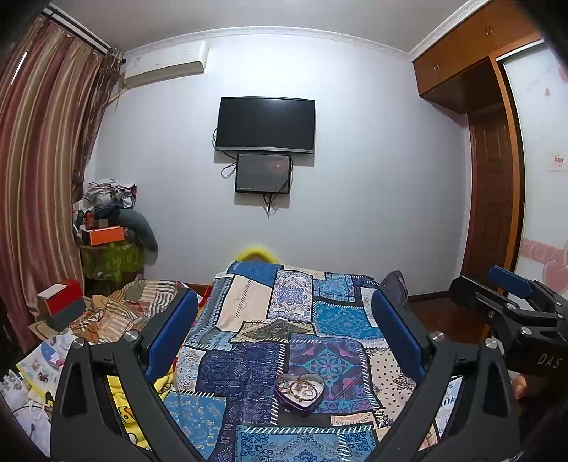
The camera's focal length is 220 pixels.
the point at [207, 375] distance to camera (m) ... 0.4
lens-to-point at [383, 271] distance (m) ... 1.8
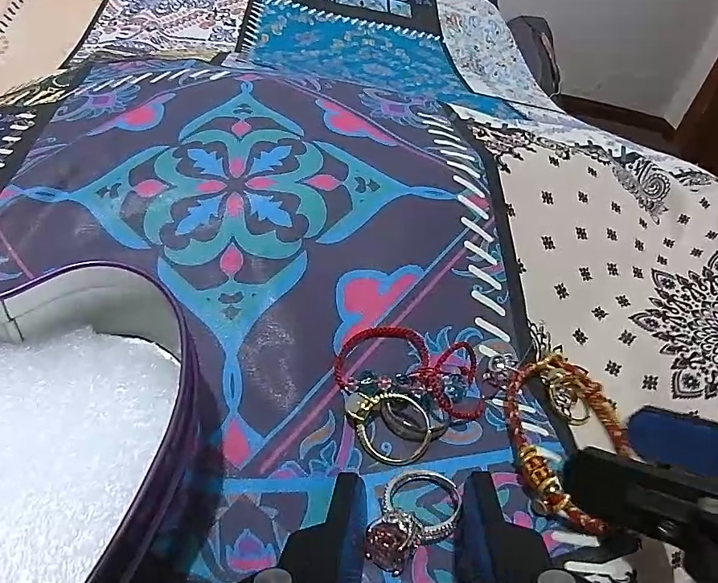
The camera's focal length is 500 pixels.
the point at [676, 132] distance to camera (m) ... 1.8
lens-to-point at [445, 195] distance (m) ... 0.2
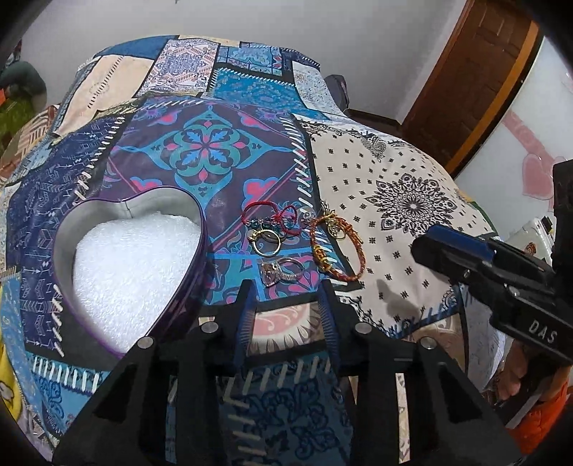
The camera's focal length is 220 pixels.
the point at [245, 189] distance to camera (m) ... 0.2
lens-to-point at [292, 217] distance (m) ... 0.2
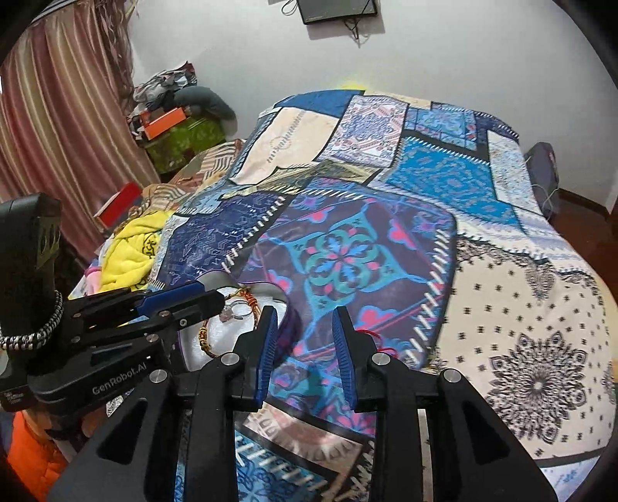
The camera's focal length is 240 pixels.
the point at [416, 145] distance to camera (m) ... 0.5
lens-to-point at [150, 80] distance (m) ... 1.1
